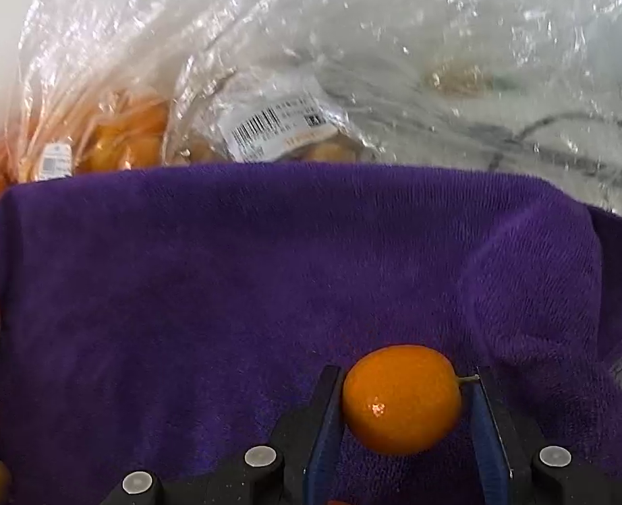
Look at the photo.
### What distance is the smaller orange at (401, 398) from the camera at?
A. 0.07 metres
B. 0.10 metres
B. 0.10 metres

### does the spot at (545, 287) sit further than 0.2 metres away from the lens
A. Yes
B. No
B. No

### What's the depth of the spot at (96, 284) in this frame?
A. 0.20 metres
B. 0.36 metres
A. 0.20 metres

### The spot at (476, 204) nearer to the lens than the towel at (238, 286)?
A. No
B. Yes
B. Yes

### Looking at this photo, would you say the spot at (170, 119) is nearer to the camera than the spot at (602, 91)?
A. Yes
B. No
B. No

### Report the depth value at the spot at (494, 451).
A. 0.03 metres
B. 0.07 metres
B. 0.07 metres

